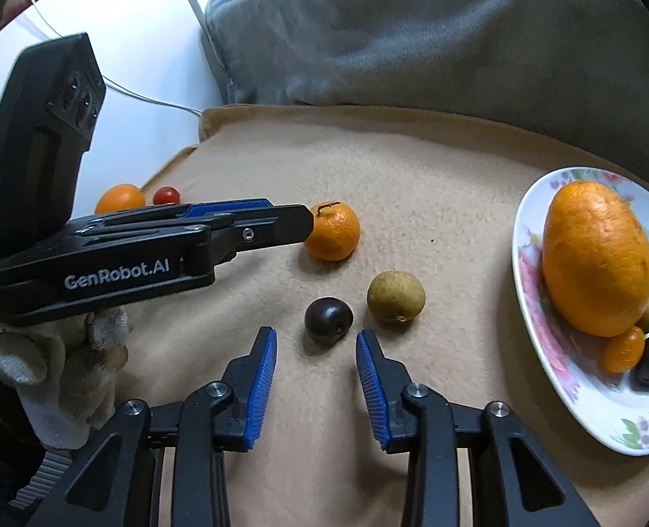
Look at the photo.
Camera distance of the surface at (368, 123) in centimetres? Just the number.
26.1
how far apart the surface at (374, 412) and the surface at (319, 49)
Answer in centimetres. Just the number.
30.7
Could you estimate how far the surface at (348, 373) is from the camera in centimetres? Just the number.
13.2
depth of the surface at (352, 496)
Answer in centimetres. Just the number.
9.2
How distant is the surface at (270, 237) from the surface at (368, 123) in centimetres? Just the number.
20.3
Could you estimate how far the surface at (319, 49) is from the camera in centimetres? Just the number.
22.9
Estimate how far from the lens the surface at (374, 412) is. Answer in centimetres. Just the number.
8.3
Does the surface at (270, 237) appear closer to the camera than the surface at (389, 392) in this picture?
no
